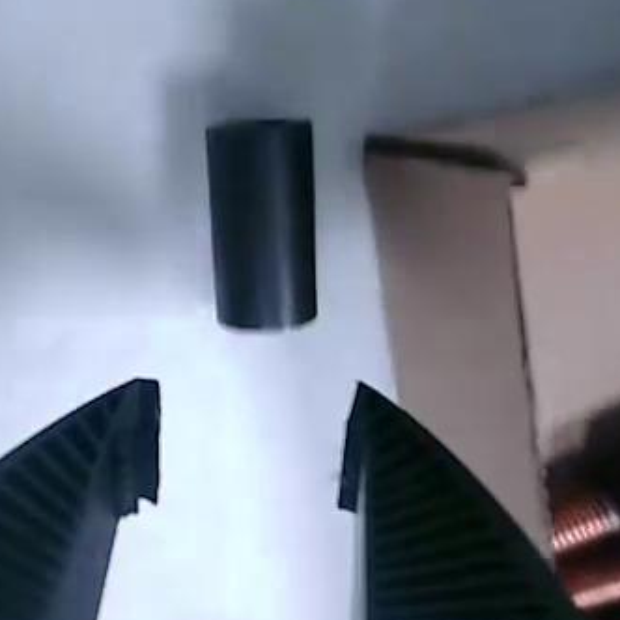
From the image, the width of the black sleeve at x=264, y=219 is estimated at 0.7 inches.
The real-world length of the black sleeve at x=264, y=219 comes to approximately 1.3 inches.
